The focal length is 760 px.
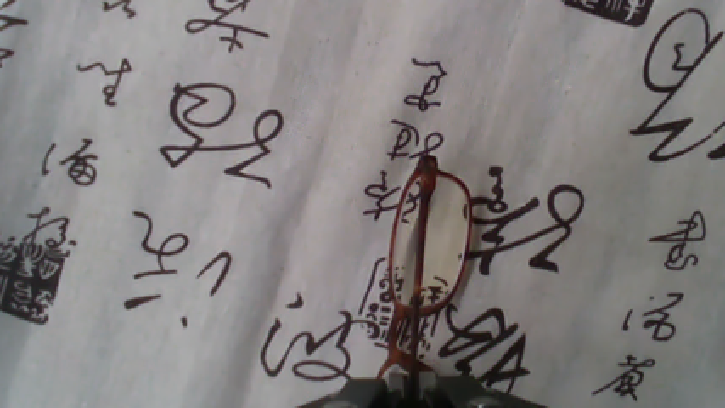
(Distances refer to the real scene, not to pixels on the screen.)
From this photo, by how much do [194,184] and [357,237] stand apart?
0.059m

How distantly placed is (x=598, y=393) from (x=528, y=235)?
0.061m

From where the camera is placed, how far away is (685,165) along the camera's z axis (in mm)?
250

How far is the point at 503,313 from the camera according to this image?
0.266m

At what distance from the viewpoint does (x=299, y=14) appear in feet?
0.841

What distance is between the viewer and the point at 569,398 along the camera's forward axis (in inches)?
10.53

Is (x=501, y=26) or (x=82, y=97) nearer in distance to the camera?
(x=501, y=26)

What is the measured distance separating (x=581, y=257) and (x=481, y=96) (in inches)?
2.57

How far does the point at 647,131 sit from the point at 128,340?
19.5 centimetres

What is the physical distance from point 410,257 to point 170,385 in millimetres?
97

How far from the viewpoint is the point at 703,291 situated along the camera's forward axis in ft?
0.837

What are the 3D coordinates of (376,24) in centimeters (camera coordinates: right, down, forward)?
(0.5, -6.0, 25.5)

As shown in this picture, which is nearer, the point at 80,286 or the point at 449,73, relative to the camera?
the point at 449,73

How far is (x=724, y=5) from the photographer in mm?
241

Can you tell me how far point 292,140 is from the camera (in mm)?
264

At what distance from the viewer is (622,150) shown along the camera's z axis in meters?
0.252

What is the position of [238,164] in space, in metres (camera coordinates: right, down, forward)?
(-0.042, -0.014, 0.268)

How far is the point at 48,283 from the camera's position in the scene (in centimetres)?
28.3

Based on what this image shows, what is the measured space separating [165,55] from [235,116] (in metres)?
0.031

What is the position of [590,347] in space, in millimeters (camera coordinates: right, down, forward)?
(79, 50, 264)
